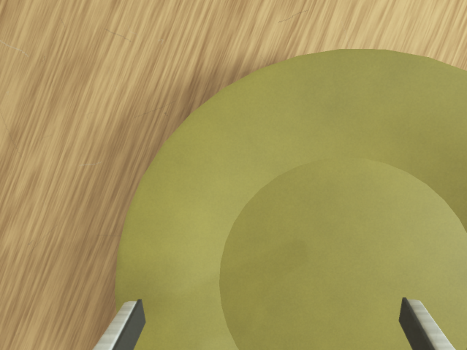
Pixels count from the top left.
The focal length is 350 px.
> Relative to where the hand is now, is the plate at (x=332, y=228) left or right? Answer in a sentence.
It's right for the plate at (x=332, y=228).
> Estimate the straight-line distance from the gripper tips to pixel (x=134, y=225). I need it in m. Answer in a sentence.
That's about 0.084 m.
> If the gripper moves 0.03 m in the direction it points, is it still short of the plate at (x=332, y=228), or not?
Yes
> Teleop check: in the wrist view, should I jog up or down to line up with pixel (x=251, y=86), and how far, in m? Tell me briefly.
Estimate: 0.062 m up.
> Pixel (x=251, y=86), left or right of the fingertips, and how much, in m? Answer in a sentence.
It comes to 0.009 m left.
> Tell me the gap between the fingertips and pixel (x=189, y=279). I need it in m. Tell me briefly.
0.071 m.
